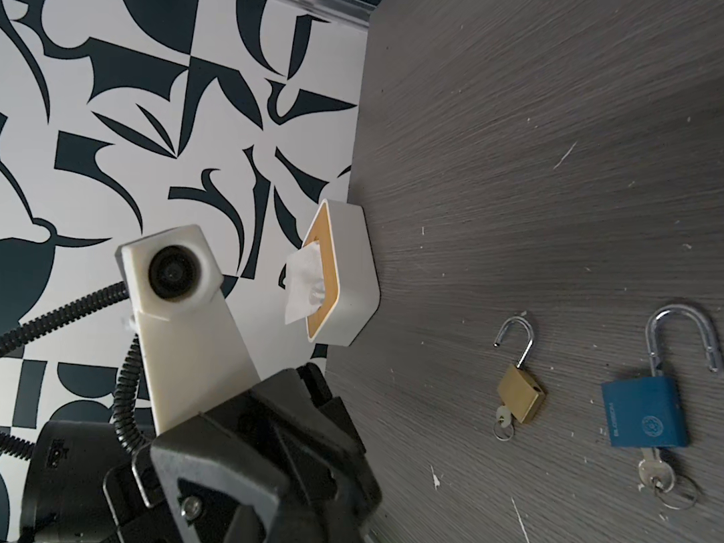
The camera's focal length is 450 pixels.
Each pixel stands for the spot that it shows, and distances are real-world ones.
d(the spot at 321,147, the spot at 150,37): 0.330 meters.
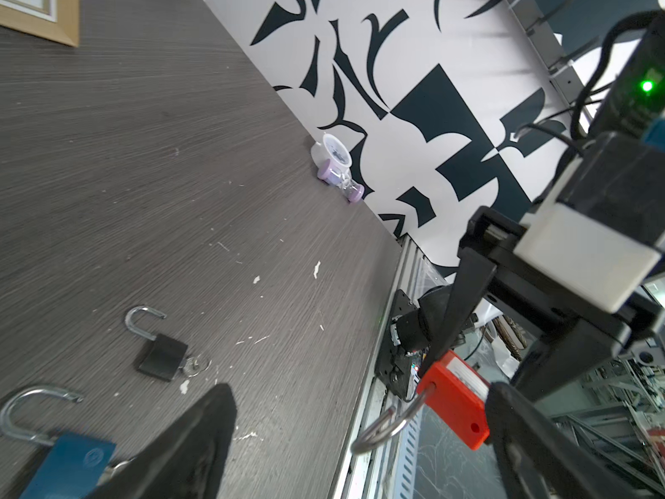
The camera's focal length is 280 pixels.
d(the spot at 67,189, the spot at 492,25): 0.674 meters.
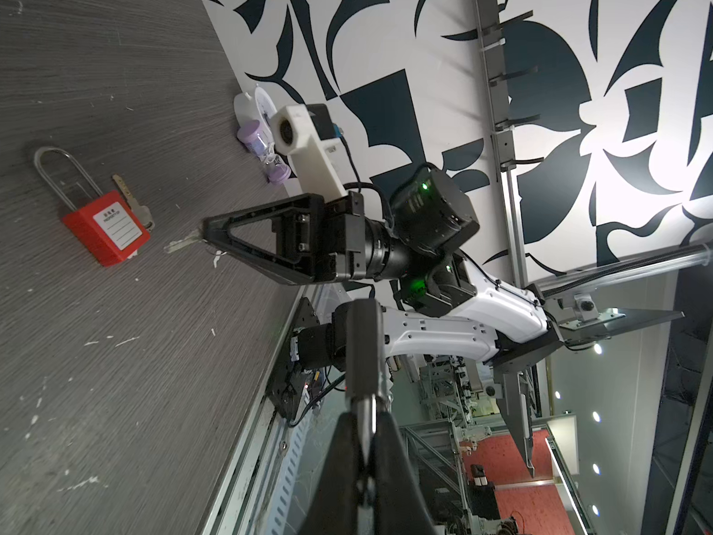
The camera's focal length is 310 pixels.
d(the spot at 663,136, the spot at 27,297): 0.936 meters.
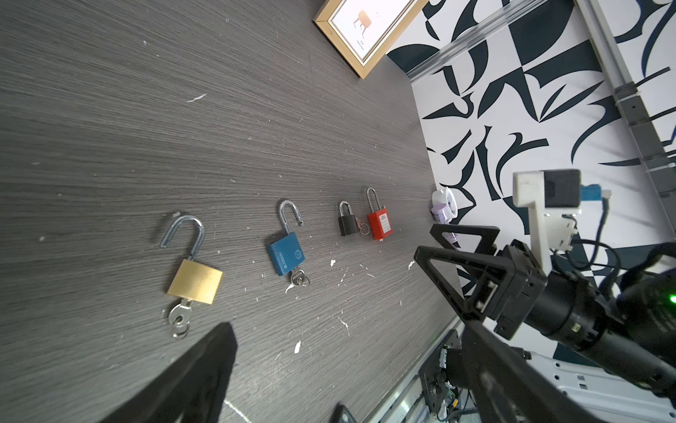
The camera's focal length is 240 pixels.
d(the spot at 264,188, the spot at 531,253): 0.292 meters.
